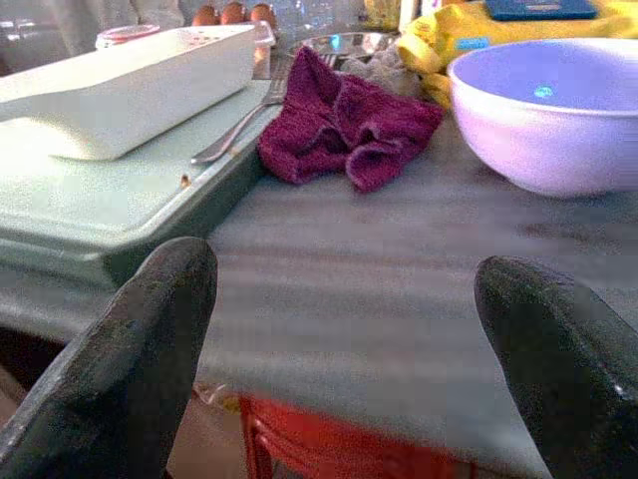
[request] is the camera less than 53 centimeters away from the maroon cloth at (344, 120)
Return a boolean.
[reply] true
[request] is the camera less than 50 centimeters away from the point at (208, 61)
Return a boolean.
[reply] true
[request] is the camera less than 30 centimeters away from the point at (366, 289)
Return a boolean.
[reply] true
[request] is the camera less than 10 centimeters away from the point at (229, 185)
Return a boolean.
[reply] false
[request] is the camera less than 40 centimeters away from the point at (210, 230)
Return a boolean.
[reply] true
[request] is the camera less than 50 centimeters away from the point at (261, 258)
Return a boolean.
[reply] true
